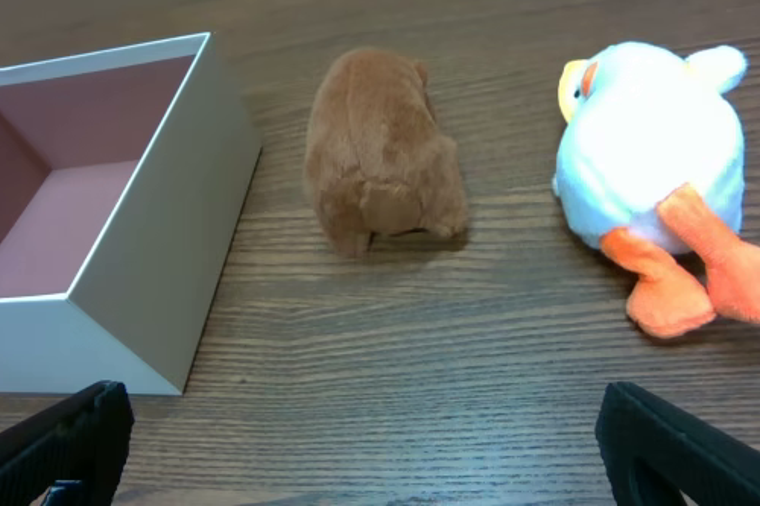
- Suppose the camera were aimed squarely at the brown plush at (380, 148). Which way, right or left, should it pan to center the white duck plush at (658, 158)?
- Right
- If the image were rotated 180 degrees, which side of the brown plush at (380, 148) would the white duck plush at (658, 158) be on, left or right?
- Left
